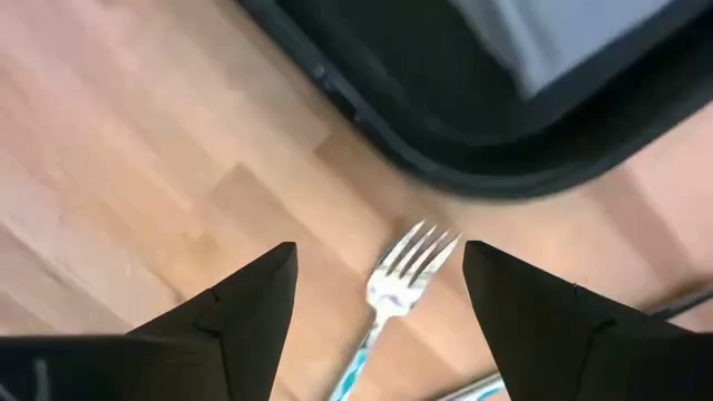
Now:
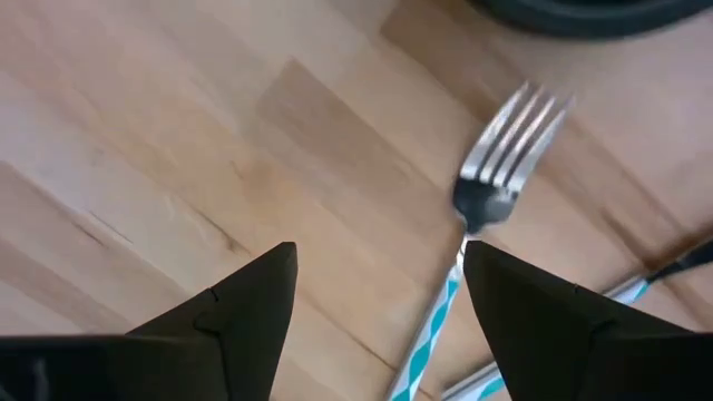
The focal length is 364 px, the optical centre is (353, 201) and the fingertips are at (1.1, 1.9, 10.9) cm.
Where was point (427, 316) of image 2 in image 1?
[340, 378]
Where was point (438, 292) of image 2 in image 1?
[350, 361]
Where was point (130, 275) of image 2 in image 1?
[85, 310]
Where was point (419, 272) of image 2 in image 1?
[335, 341]
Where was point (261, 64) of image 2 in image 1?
[214, 162]
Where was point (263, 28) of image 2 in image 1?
[218, 136]
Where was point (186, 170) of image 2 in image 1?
[143, 235]
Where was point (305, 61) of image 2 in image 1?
[252, 166]
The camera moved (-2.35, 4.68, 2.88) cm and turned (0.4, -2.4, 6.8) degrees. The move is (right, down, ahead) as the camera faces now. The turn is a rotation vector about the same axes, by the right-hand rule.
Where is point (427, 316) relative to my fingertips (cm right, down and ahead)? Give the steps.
Same point in image 1: (340, 378)
Lens distortion: small
With the camera's turn undone = (340, 378) rotated by (-0.4, 2.4, -6.8) degrees = (376, 381)
Shift in y = 381 − 316 = 65 px
Pixels from centre = 381 − 201 = 180 px
Depth = (focal length × move down − pixels from centre × move ahead) / shift = (364 × 4.68 − 180 × 2.88) / 65 = (1703.52 − 518.4) / 65 = 1185.12 / 65 = 18.2 cm
Right of the camera = (x − centre x) × depth / focal length = (427 − 353) × 18.2 / 364 = 3.7 cm
Down from the camera = (y − centre y) × depth / focal length = (316 − 201) × 18.2 / 364 = 5.8 cm
Offset = (right, down, depth) − fingertips = (3.7, 5.8, 18.2) − (1.1, 1.9, 10.9) = (2.6, 3.9, 7.3) cm
Between the fingers? no
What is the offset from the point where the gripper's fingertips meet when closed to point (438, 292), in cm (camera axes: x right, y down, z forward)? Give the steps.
Same point in image 1: (350, 361)
Lens distortion: small
With the camera's turn undone = (350, 361) rotated by (-0.4, 2.4, -6.8) degrees = (384, 363)
Shift in y = 363 − 292 = 71 px
Pixels from centre = 363 − 201 = 162 px
Depth = (focal length × move down − pixels from centre × move ahead) / shift = (364 × 4.68 − 162 × 2.88) / 71 = (1703.52 − 466.56) / 71 = 1236.96 / 71 = 17.4 cm
Right of the camera = (x − centre x) × depth / focal length = (438 − 353) × 17.4 / 364 = 4.1 cm
Down from the camera = (y − centre y) × depth / focal length = (292 − 201) × 17.4 / 364 = 4.3 cm
Offset = (right, down, depth) − fingertips = (4.1, 4.3, 17.4) − (1.1, 1.9, 10.9) = (3.0, 2.4, 6.5) cm
Between the fingers? no
